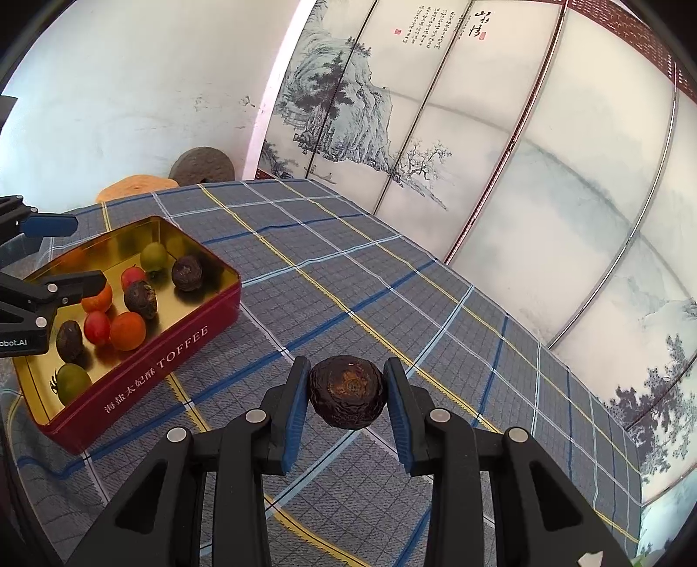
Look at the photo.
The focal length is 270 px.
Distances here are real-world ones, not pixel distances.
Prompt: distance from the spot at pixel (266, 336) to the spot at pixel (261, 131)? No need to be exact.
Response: 178 centimeters

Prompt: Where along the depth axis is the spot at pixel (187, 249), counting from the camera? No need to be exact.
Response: 27 centimeters

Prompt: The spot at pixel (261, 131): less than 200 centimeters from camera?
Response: Yep

